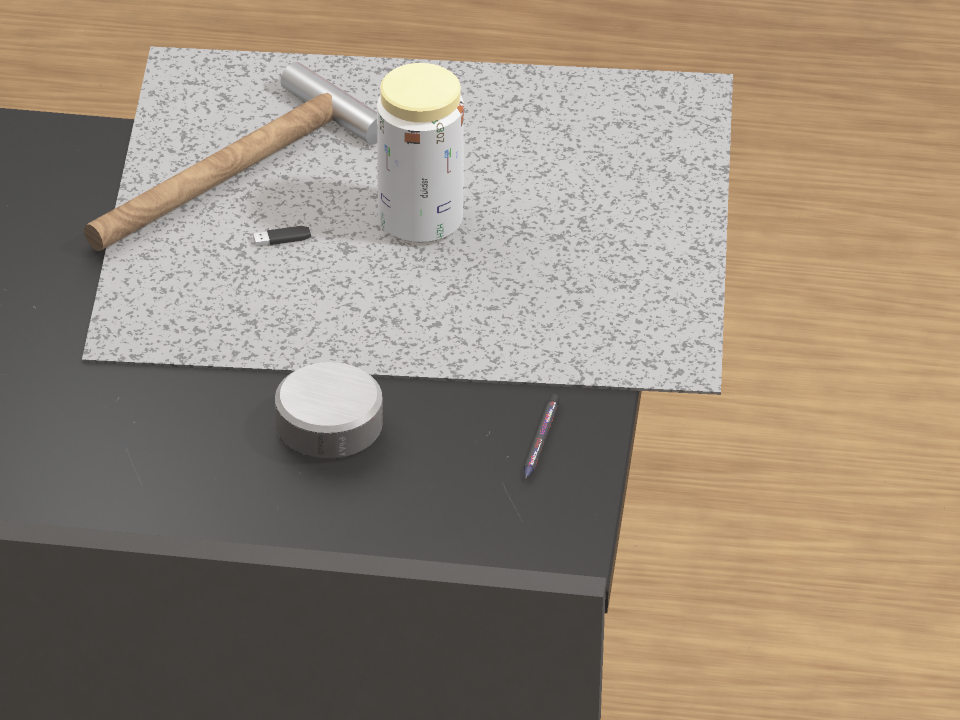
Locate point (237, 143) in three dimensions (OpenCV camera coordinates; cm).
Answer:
(-20.7, -18.5, 354.5)

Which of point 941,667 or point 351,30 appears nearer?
point 941,667

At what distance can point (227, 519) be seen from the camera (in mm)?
3226

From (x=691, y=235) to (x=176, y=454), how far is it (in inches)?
19.74

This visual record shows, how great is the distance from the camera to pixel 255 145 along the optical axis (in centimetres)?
354.7

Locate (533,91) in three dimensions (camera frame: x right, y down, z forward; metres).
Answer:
(0.047, -0.236, 3.647)

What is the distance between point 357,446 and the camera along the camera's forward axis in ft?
10.749

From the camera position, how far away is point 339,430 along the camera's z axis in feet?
10.691

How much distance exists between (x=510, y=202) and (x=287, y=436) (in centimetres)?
36.2

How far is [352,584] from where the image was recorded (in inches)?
116.60

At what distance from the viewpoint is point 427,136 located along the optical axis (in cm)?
340.5

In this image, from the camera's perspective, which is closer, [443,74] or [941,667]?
[443,74]

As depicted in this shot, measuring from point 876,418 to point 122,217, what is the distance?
1244 millimetres

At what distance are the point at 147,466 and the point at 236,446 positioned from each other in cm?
7.3

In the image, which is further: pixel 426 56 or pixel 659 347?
pixel 426 56

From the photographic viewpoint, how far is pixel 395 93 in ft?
11.176

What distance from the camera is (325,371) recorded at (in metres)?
3.308
